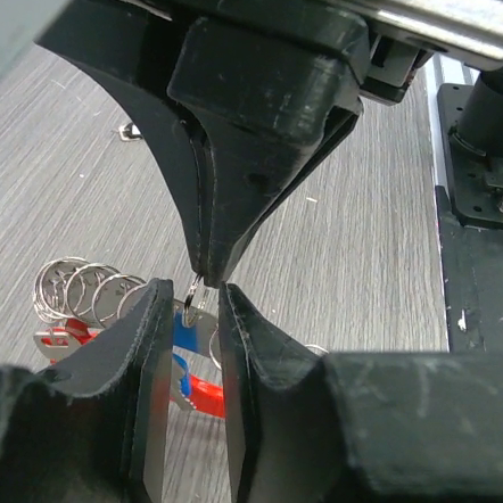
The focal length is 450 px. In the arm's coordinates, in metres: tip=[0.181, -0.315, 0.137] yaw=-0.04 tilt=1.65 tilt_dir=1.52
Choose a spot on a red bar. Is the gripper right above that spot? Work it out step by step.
Red bar: pixel (206, 393)
Going straight down, the gripper lands at: (195, 288)
Offset right in the picture ≈ -0.001 m
Offset up in the picture ≈ 0.002 m
Picture right, in the arm's axes = (cos(yaw), sin(yaw)) = (cos(-0.04), sin(-0.04)) = (0.999, -0.040)
Picture up, in the arm's axes = (-sin(yaw), cos(yaw)) = (0.040, 0.999)
Move = offset right × picture right + offset up × picture up = -0.001 × (0.999, -0.040) + 0.002 × (0.040, 0.999) = (-0.001, 0.002) m
Target = tip + move = (0.181, -0.315) + (-0.001, 0.002) = (0.180, -0.313) m
Distance to move = √((-0.001)² + 0.002²) = 0.002 m
Lined up (within 0.02 m)? 0.002 < 0.02, so yes
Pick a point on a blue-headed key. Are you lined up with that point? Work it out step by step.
Blue-headed key: pixel (187, 330)
Going straight down, the gripper lands at: (195, 288)
Offset right in the picture ≈ -0.005 m
Offset up in the picture ≈ 0.001 m
Picture right, in the arm's axes = (cos(yaw), sin(yaw)) = (cos(-0.04), sin(-0.04)) = (0.999, -0.040)
Picture up, in the arm's axes = (-sin(yaw), cos(yaw)) = (0.040, 0.999)
Move = offset right × picture right + offset up × picture up = -0.005 × (0.999, -0.040) + 0.001 × (0.040, 0.999) = (-0.005, 0.001) m
Target = tip + move = (0.181, -0.315) + (-0.005, 0.001) = (0.176, -0.314) m
Distance to move = √((-0.005)² + 0.001²) = 0.005 m
Lined up (within 0.02 m)? 0.005 < 0.02, so yes
